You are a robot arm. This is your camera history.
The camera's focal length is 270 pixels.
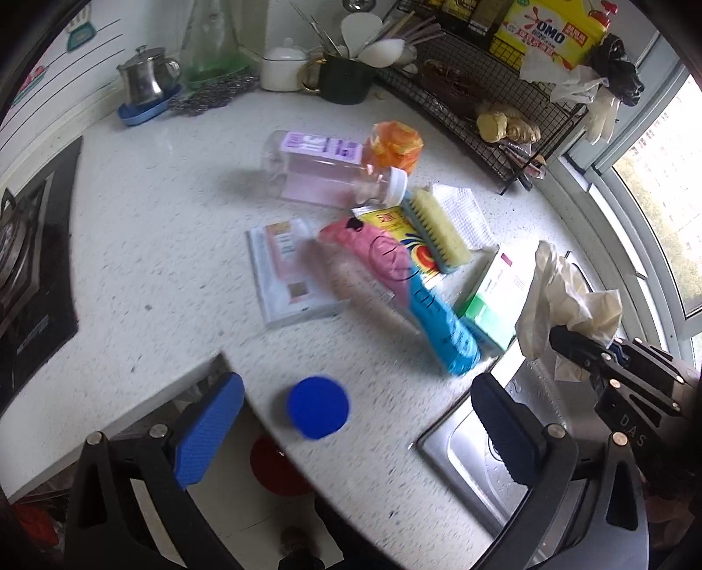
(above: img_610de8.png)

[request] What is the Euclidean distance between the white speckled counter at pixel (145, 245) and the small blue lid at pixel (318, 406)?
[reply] roughly 21.8 centimeters
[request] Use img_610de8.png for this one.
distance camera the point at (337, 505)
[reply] roughly 16.3 centimeters
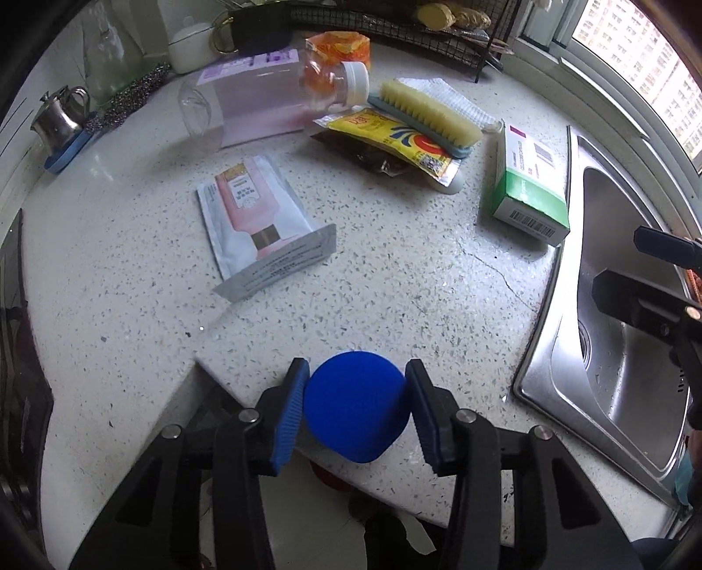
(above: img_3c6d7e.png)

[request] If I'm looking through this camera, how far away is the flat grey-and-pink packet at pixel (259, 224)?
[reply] roughly 14.3 centimeters
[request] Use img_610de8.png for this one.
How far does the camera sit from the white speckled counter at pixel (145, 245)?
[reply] roughly 20.3 centimeters
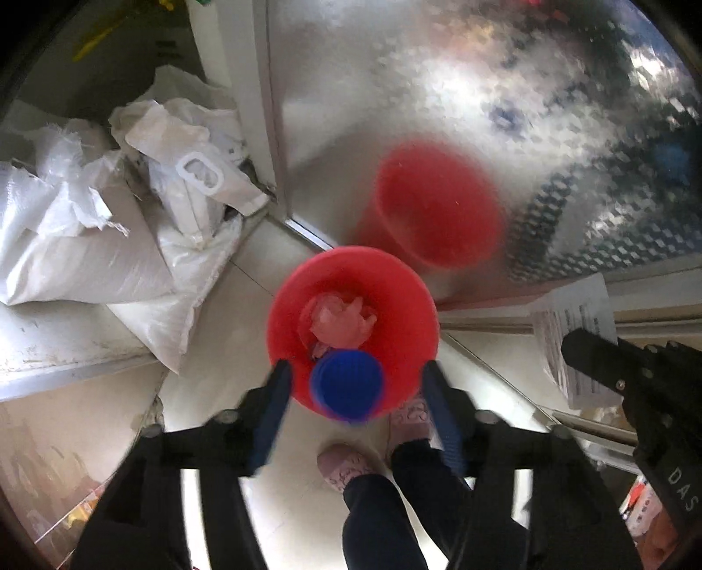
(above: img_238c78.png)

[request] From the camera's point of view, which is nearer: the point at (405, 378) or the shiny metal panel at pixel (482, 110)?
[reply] the shiny metal panel at pixel (482, 110)
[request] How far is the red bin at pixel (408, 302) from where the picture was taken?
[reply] roughly 37.8 centimeters
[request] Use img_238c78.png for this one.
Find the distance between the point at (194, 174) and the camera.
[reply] roughly 27.5 centimeters
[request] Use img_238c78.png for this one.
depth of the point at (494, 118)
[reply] roughly 10.1 centimeters
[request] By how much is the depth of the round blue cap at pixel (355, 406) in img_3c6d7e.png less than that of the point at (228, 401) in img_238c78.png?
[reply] 40.7 centimeters
